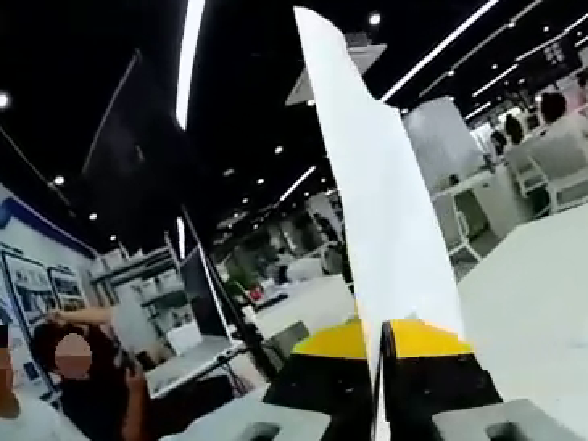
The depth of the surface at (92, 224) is 4.73 m.
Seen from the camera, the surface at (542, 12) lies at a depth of 3.55 m.
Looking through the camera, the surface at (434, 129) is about 6.03 m away.
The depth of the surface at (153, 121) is 0.75 m.
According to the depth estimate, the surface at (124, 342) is 4.11 m from the camera.
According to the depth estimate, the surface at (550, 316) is 0.40 m from the camera.
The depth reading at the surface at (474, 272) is 0.82 m.
